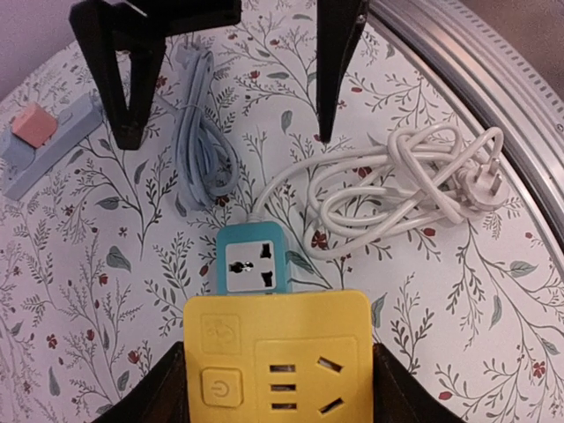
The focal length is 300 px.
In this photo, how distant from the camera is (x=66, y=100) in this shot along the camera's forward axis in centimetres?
34.3

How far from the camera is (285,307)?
0.085 m

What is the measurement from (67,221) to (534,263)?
0.462 metres

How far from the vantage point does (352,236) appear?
21.6cm

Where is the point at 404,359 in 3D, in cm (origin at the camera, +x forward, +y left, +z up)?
(19.1, -9.3, -11.3)

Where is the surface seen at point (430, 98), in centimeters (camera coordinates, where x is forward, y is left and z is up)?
(26.3, -15.2, 10.9)

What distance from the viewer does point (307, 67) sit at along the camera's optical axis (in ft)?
0.963

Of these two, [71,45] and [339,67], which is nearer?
[339,67]

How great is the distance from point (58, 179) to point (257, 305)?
33.6 cm

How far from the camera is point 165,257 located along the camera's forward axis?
24.3cm

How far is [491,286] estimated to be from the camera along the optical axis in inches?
7.78

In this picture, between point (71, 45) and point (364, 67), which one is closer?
point (364, 67)

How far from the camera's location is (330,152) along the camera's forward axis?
0.838 feet

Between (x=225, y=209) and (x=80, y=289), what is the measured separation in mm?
168

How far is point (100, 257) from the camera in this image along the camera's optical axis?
0.251 metres

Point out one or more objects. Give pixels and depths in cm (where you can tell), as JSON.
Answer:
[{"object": "grey cable", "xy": [198, 142]}, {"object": "pink switch", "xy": [34, 123], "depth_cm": 25.5}]

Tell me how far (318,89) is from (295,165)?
0.148 meters

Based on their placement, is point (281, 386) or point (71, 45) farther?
point (71, 45)
